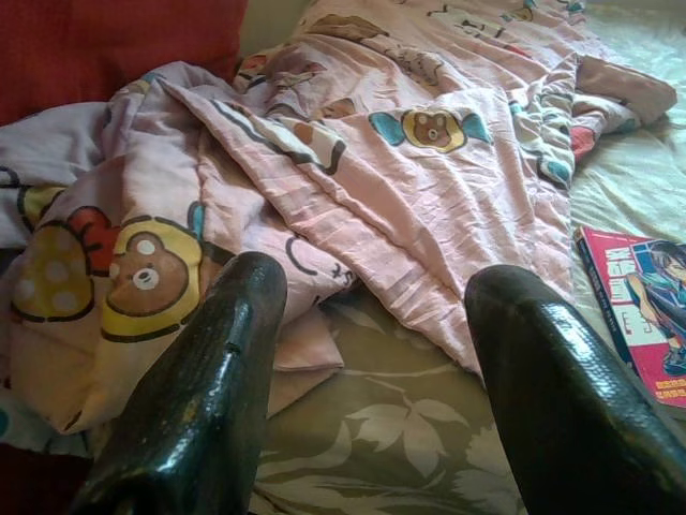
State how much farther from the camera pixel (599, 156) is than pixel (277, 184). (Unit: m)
0.273 metres.
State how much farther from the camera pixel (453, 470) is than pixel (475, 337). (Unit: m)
0.229 metres.
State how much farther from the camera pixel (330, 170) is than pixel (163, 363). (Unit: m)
0.343 metres.
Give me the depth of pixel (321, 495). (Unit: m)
It's 0.374 metres away.
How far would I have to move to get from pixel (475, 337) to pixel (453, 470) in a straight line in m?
Around 0.276 metres.
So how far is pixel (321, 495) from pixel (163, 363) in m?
Somewhere around 0.366 metres.
